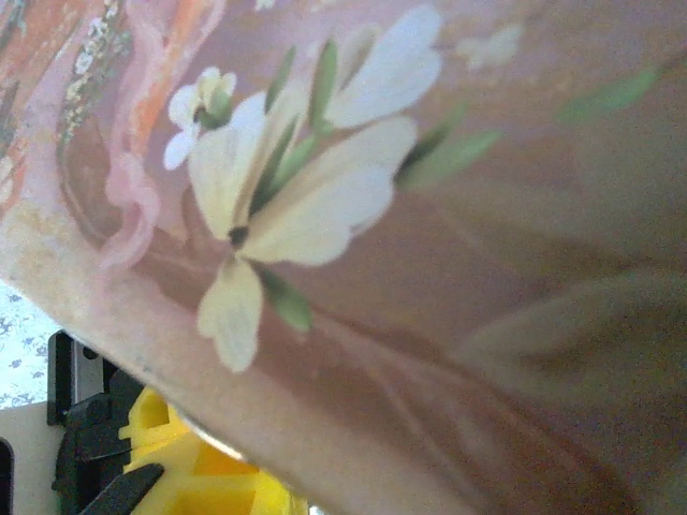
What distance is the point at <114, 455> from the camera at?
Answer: 127 millimeters
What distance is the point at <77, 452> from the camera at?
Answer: 130 millimeters
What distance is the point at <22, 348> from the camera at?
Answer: 544 millimeters
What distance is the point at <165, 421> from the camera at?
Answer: 130 millimeters
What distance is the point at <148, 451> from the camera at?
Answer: 124 millimeters
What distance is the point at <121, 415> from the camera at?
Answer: 130 millimeters
